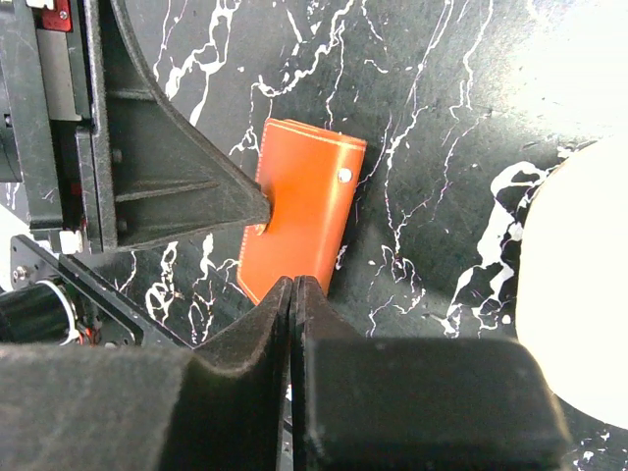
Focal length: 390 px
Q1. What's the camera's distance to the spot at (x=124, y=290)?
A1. 33.0 centimeters.

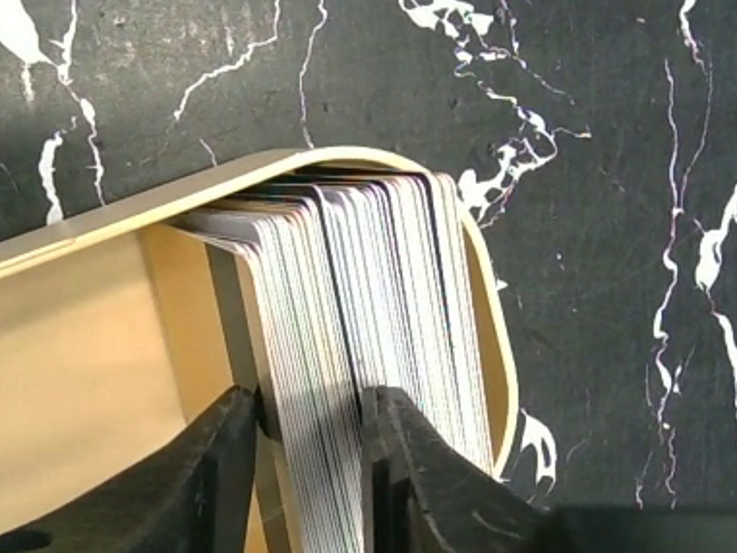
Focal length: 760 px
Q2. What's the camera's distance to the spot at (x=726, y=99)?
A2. 25.6 centimeters.

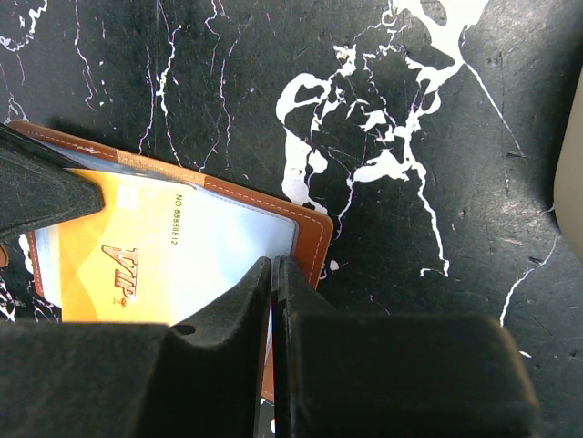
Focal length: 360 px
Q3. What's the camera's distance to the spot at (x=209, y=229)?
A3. 15.5 centimeters.

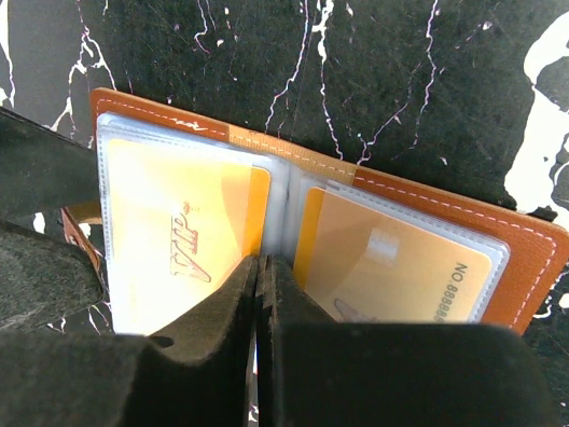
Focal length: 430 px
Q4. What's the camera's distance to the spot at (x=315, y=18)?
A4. 11.3 centimeters.

